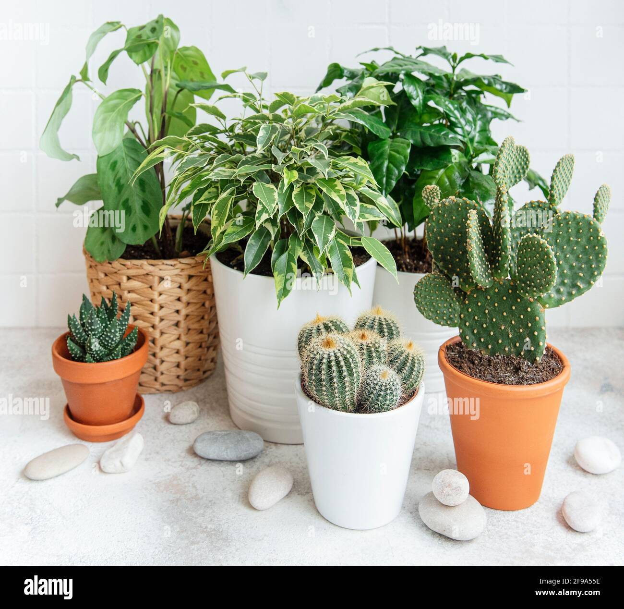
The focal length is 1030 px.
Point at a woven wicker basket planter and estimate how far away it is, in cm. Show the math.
Pixel: (166, 315)
Edge pixels: (83, 248), (205, 379)
Span in pixels = √((205 - 83)² + (379 - 248)²) = 179 px
True span ≈ 18.8 cm
Depth = focal length × true span / span in pixels = 1030 × 18.8 / 179 = 108.2 cm
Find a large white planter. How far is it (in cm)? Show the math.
Pixel: (274, 342)
Edge pixels: (240, 426), (300, 278)
Span in pixels = √((300 - 240)² + (426 - 278)²) = 160 px
True span ≈ 15.6 cm
Depth = focal length × true span / span in pixels = 1030 × 15.6 / 160 = 100.4 cm
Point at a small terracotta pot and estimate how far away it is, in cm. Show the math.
Pixel: (502, 432)
Edge pixels: (457, 336), (516, 508)
Span in pixels = √((516 - 457)² + (508 - 336)²) = 182 px
True span ≈ 16.1 cm
Depth = focal length × true span / span in pixels = 1030 × 16.1 / 182 = 91.1 cm
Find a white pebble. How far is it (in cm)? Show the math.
Pixel: (453, 517)
Edge pixels: (418, 509), (485, 525)
Span in pixels = √((485 - 418)² + (525 - 509)²) = 69 px
True span ≈ 5.9 cm
Depth = focal length × true span / span in pixels = 1030 × 5.9 / 69 = 88.1 cm
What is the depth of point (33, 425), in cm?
104.2
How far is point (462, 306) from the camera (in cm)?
92.0
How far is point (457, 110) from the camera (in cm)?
101.8
